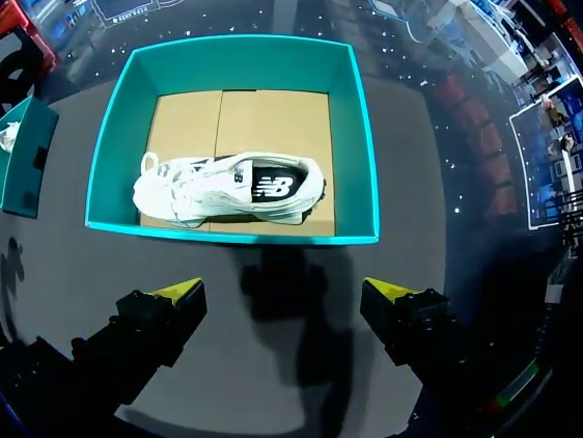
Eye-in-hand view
[request] How far is the white shoe located at (x=228, y=187) from the spot at pixel (x=207, y=175), in centimeters? Round it.
[reply] 3 cm
[request] Estimate the extra distance from the camera to the spot at pixel (x=185, y=78) compared with the white shoe located at (x=228, y=187). [centimeters] Round it.
[reply] 6 cm
[request] So how far away from us is the spot at pixel (x=177, y=379) in this picture, in centimeters? Round it.
[reply] 31 cm
[request] So how far is the spot at pixel (x=185, y=78) from the spot at pixel (x=341, y=61), in centimeters? Round it.
[reply] 28 cm
[request] Please report the distance between the lens and the spot at pixel (x=370, y=208). [centimeters] Round it.
[reply] 24 cm
